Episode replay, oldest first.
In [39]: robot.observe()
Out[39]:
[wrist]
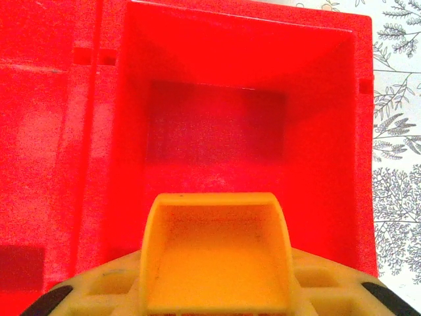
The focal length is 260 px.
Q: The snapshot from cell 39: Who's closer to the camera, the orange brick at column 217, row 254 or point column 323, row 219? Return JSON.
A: {"answer": "orange brick at column 217, row 254"}
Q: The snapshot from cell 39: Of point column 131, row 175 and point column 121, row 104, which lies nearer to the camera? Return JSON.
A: {"answer": "point column 121, row 104"}
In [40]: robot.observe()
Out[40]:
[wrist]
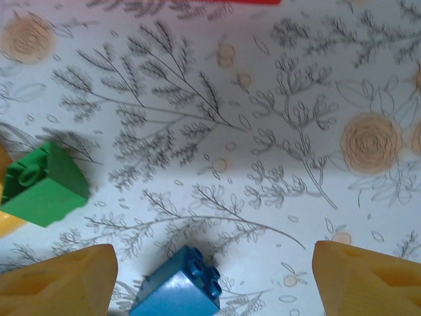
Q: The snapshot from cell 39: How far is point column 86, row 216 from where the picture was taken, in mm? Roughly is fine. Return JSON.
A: {"answer_mm": 94}
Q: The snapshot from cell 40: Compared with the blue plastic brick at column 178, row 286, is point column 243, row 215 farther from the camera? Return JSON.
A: {"answer": true}
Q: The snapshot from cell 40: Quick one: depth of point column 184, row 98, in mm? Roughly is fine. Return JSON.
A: {"answer_mm": 158}
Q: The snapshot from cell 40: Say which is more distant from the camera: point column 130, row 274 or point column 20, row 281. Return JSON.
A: {"answer": "point column 130, row 274"}
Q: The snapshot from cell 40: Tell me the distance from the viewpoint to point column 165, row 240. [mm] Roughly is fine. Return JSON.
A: {"answer_mm": 164}
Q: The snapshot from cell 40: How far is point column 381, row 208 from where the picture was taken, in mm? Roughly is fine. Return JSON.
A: {"answer_mm": 166}
